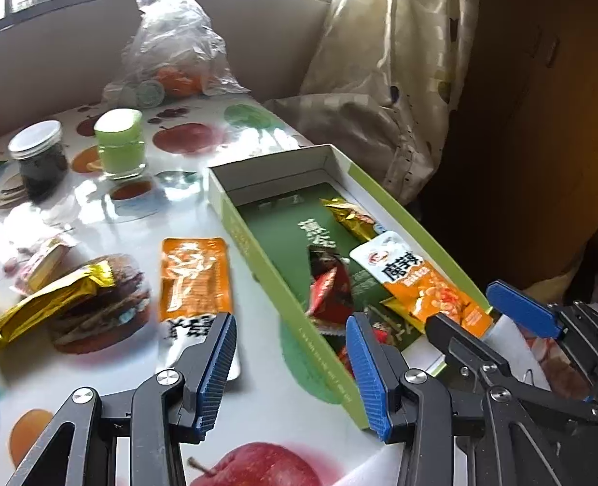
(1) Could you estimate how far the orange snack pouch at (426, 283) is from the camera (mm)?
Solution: About 210 mm
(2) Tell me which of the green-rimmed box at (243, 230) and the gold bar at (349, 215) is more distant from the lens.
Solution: The gold bar
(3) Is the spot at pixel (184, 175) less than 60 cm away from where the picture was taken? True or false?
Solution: True
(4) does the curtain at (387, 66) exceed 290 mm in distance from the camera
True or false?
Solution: True
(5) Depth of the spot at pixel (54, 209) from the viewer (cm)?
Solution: About 22.8 cm
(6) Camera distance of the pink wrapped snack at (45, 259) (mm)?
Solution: About 174 mm
